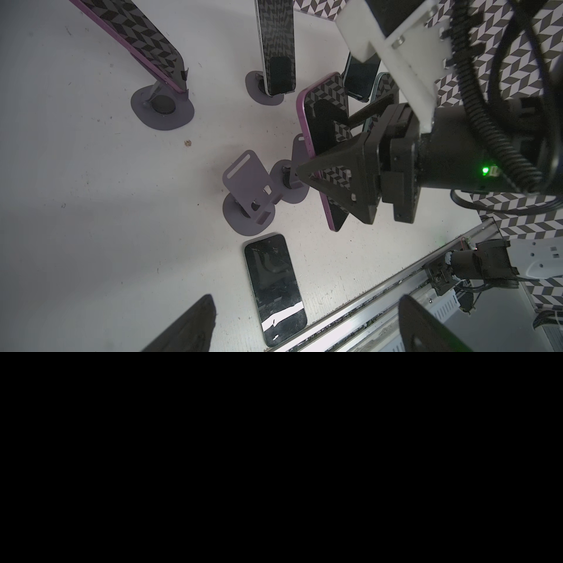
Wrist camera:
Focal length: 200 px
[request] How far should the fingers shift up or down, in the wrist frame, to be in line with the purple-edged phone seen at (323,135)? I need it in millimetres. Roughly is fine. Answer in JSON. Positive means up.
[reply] {"up_mm": 48}
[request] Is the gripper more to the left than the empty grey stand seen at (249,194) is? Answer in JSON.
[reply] {"result": false}
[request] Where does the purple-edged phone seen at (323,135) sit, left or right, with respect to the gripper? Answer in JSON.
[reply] {"result": "right"}
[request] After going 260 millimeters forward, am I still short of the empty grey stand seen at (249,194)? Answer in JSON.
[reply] {"result": false}
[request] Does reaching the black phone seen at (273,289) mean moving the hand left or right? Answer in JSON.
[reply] {"result": "left"}
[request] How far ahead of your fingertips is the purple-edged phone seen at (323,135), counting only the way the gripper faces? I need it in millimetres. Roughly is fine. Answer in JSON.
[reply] {"result_mm": 120}
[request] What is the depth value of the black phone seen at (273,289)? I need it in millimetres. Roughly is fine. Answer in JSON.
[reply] {"result_mm": 315}
